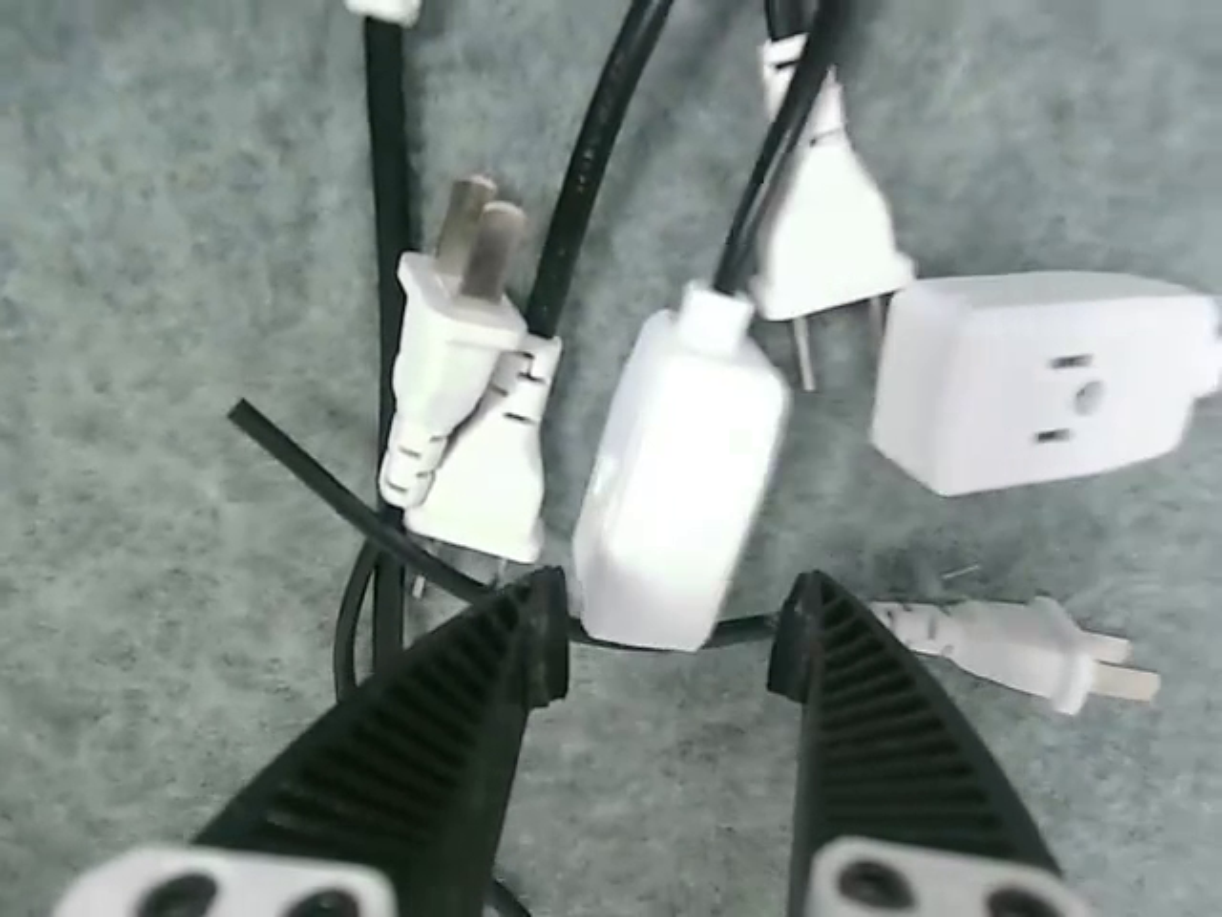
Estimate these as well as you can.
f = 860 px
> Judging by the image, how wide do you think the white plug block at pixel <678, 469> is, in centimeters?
2.8 cm
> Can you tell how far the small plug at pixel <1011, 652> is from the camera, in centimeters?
17.3 cm
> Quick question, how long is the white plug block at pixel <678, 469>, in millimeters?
58 mm
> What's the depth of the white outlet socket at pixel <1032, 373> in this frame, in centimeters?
12.8 cm
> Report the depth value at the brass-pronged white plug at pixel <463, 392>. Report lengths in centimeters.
13.2 cm
